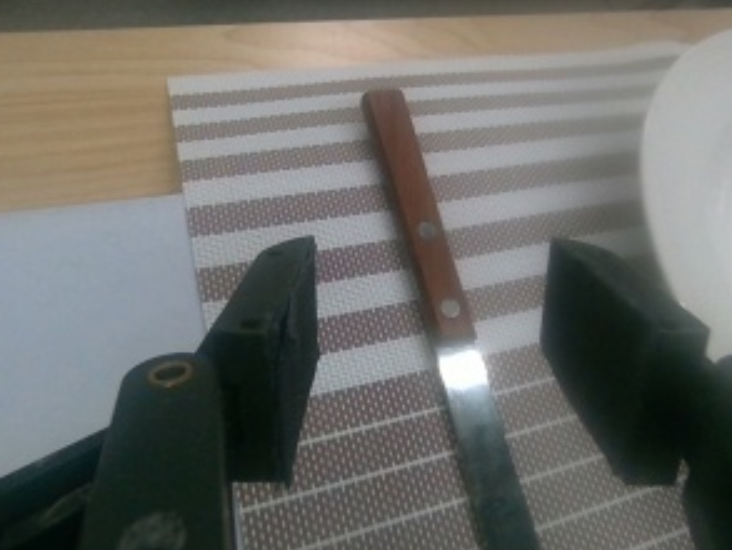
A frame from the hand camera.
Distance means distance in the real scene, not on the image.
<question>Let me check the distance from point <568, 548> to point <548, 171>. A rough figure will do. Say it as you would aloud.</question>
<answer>thirteen centimetres</answer>
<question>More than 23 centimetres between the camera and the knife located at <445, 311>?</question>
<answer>no</answer>
